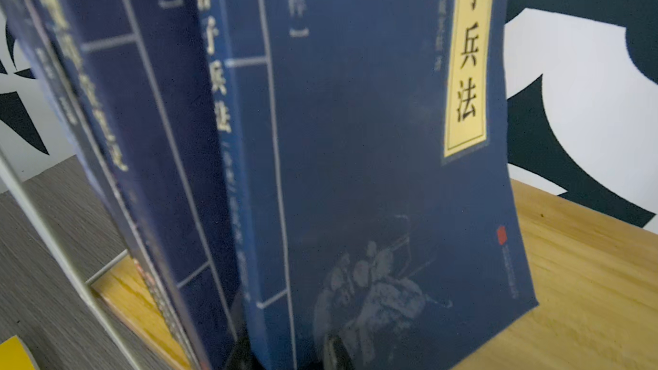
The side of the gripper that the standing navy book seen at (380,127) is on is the right.
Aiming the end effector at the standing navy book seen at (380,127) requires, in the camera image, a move up.
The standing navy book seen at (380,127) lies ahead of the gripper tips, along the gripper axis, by 23 millimetres.
